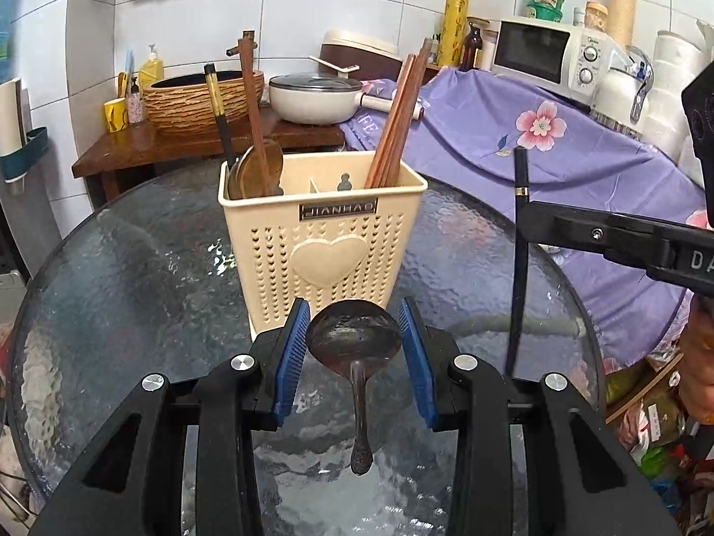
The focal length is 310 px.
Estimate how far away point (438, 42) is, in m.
1.15
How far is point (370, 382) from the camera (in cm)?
24.5
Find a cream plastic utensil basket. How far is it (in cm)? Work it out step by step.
Pixel: (321, 244)
Edges: (233, 251), (416, 210)
Span in pixels = sqrt((416 - 233)^2 + (251 - 210)^2) = 188 px
Real span: about 13.1 cm
Distance = focal length * real span / span in pixels = 310 * 13.1 / 188 = 21.6 cm
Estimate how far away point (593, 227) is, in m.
0.10
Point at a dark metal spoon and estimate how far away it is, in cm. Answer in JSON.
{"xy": [351, 337], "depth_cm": 11.5}
